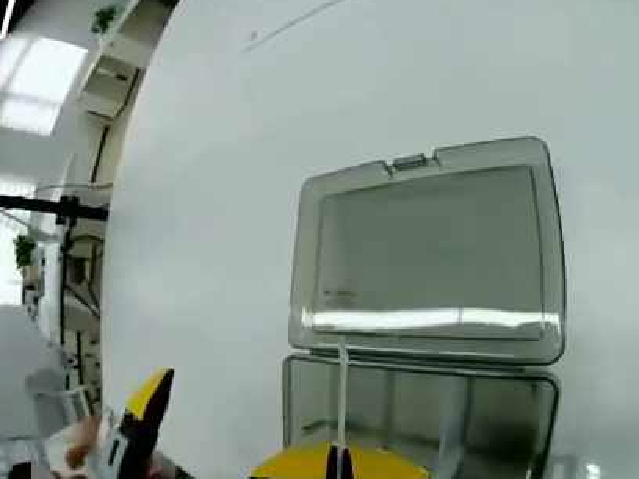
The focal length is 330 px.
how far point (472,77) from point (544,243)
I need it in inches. 5.4 inches
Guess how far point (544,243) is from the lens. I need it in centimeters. 13.6 centimeters
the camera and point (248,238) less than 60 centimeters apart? yes
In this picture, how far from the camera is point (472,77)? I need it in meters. 0.202 meters
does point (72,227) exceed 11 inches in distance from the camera yes
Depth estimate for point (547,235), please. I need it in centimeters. 13.4 centimeters
